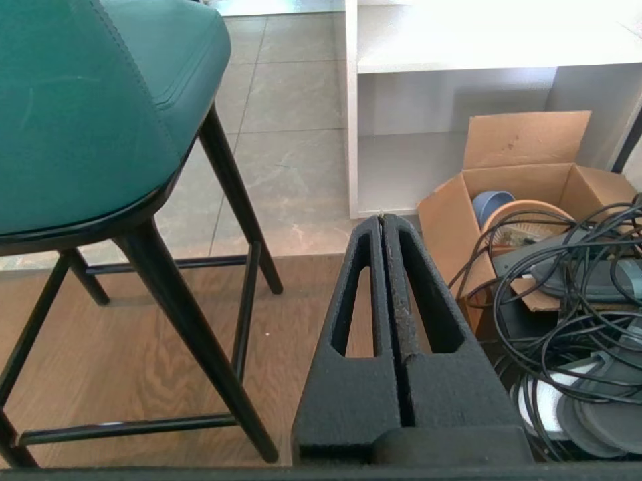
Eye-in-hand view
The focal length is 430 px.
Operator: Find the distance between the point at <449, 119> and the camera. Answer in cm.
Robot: 118.5 cm
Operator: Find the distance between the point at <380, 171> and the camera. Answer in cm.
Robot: 109.3 cm
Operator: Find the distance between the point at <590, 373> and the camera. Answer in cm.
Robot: 48.4 cm
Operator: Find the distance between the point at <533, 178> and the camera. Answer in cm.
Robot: 90.3 cm
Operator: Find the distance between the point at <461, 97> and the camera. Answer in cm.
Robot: 113.8 cm
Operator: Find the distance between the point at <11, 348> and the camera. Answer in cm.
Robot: 93.8 cm
